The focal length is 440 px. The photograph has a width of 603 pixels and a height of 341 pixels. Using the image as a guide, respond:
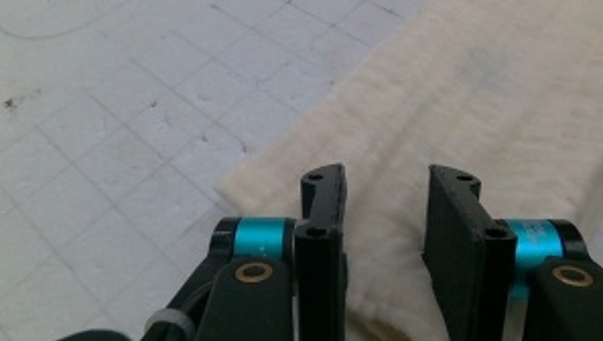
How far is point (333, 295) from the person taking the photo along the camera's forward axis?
0.240 ft

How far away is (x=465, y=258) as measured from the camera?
0.237 feet

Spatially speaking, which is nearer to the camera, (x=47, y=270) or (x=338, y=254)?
(x=338, y=254)

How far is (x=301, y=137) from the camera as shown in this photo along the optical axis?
126 millimetres

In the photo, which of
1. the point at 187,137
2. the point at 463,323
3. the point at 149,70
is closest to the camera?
the point at 463,323

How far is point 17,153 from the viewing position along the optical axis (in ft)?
0.50

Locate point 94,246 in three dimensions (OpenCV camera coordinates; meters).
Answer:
(-0.058, 0.021, 0.129)

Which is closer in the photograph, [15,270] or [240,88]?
[15,270]

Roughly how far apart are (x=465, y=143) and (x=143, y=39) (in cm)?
12.9

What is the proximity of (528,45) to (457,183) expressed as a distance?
8.8 cm

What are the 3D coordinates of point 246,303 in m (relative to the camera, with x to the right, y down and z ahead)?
(-0.008, 0.019, 0.063)

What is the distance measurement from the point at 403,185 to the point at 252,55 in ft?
0.28

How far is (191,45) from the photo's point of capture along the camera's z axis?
0.564ft

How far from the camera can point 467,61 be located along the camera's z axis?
142 millimetres

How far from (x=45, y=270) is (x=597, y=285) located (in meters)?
0.13

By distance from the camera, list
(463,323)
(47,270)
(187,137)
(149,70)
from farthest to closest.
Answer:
(149,70) → (187,137) → (47,270) → (463,323)

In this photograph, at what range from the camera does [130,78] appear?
16.6 cm

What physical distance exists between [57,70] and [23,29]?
3.4 centimetres

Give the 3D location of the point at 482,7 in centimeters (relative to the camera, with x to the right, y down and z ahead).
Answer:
(6.8, -6.1, 16.1)

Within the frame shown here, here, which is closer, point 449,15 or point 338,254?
point 338,254

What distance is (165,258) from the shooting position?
123 mm

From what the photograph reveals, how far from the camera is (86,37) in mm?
182
